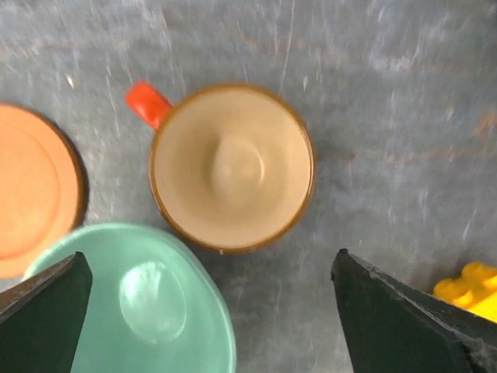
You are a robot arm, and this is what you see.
> What is the depth gap between the gripper fingertips and the brown cup at <231, 161>, along the approach direction only? (in cm)
7.3 cm
> Gripper needs to go left or right to reach the teal cup at <152, 370>?
left
> aim check on the brown cup at <231, 161>, tolerance 4.3 cm
True or false?
true
